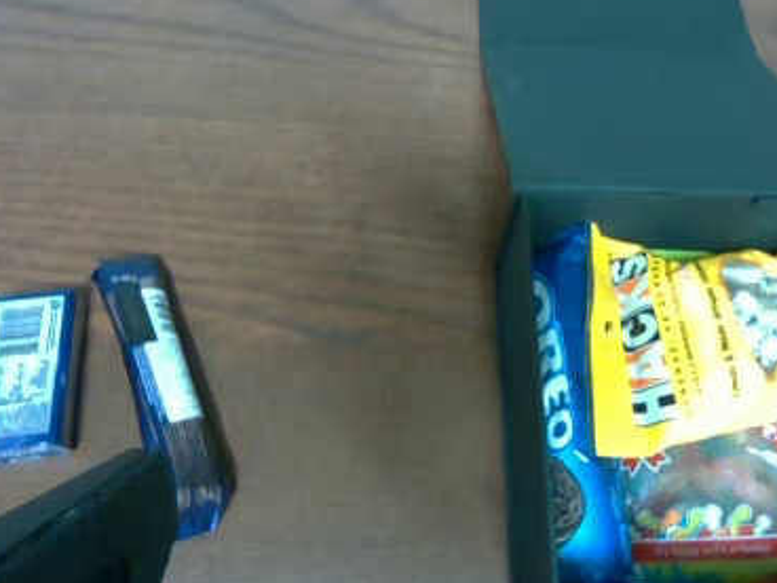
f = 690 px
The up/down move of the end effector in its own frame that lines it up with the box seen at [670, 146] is 1.6 inches down.
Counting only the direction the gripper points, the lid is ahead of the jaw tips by 13.1 inches.
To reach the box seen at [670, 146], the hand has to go right.
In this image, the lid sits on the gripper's right.
